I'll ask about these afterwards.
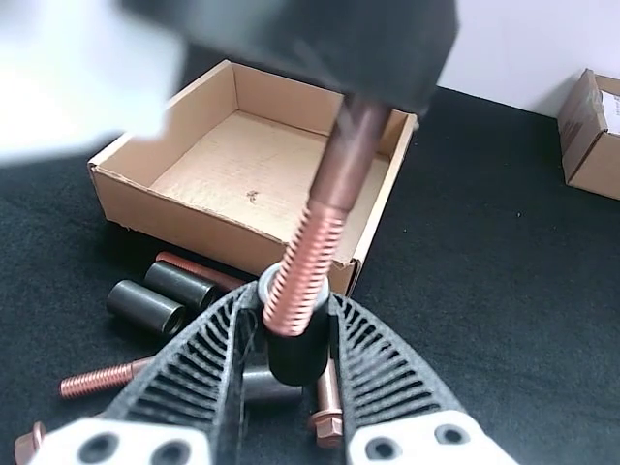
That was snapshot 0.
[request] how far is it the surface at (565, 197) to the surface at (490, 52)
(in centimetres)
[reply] 16.2 centimetres
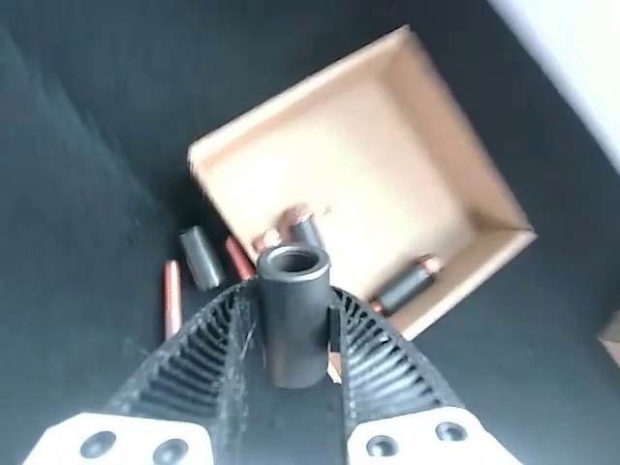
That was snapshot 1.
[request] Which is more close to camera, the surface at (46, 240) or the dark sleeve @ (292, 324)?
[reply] the dark sleeve @ (292, 324)
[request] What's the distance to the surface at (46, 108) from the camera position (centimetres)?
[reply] 25.7 centimetres
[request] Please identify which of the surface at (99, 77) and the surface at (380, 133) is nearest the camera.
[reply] the surface at (99, 77)
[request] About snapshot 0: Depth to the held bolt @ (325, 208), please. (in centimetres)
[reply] 9.5 centimetres
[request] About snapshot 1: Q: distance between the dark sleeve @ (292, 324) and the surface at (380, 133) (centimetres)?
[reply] 22.1 centimetres
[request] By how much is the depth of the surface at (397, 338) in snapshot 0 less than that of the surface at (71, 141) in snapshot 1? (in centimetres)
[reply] 15.5 centimetres
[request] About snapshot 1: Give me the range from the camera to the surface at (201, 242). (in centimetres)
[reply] 26.4 centimetres
